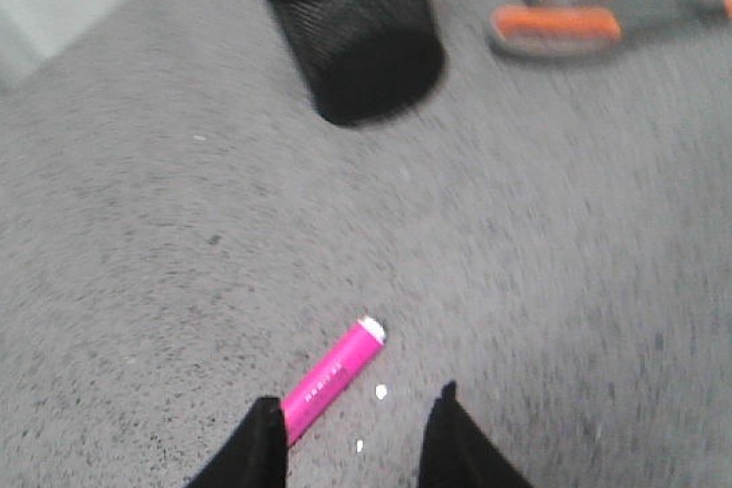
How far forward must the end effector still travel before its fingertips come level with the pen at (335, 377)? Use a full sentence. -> Along where the gripper points, the separation between its tips and the pen at (335, 377) is 14.9 cm.
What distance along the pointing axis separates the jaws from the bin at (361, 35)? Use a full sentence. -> Measured along the approach axis, the fingertips are short of the bin at (361, 35) by 23.4 cm.
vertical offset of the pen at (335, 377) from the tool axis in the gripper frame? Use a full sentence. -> The up/down move of the end effector in its own frame that lines it up with the pen at (335, 377) is 7.5 cm down.
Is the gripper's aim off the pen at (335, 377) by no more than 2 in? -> No
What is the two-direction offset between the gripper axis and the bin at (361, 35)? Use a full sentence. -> To line the gripper up with the bin at (361, 35) in its own frame, it should move 0.7 cm right and 6.0 cm up.
